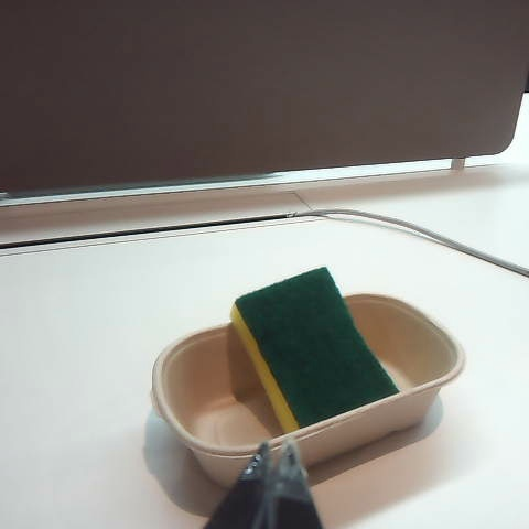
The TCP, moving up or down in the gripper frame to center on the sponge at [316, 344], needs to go 11 centimeters down.
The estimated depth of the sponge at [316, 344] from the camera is 31 centimeters.
